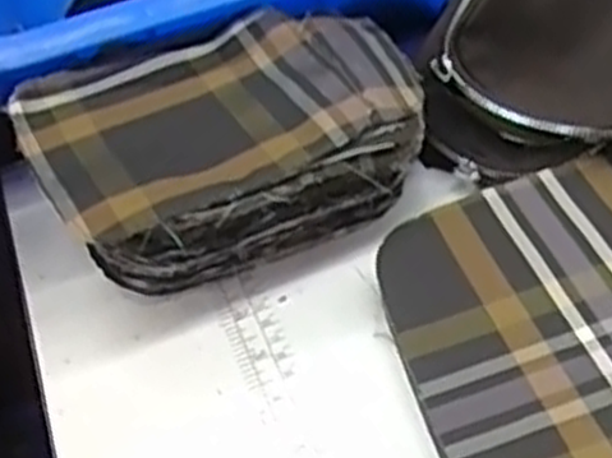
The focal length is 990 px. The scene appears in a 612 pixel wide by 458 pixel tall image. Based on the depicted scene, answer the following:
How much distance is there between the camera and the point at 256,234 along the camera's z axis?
0.445 m

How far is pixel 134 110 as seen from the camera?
0.472 meters

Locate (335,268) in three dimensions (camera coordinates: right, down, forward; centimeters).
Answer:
(1.3, 1.8, 44.8)

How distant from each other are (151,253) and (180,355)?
0.151ft

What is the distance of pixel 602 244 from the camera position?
1.317ft

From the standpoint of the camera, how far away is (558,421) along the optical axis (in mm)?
347

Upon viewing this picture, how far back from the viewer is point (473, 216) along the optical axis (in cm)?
42.9

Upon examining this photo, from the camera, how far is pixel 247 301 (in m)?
0.442

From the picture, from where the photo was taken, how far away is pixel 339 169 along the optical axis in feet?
1.414

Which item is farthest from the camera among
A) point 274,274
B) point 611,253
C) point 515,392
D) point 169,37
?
point 169,37

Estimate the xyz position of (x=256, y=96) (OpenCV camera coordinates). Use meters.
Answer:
(-0.023, -0.062, 0.467)

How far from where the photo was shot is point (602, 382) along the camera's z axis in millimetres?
355

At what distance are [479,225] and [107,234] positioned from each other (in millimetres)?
156

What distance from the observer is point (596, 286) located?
1.271 ft

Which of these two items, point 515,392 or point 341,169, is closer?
point 515,392

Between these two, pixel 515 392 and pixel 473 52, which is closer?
pixel 515 392

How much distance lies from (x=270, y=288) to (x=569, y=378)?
0.482ft

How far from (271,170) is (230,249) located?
0.045 meters

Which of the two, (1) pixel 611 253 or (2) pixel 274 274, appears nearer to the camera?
(1) pixel 611 253

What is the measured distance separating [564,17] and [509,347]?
0.183 m

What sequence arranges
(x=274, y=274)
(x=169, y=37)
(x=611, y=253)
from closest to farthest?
(x=611, y=253) < (x=274, y=274) < (x=169, y=37)

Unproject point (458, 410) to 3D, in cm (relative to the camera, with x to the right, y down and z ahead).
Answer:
(5.6, 6.7, 36.0)
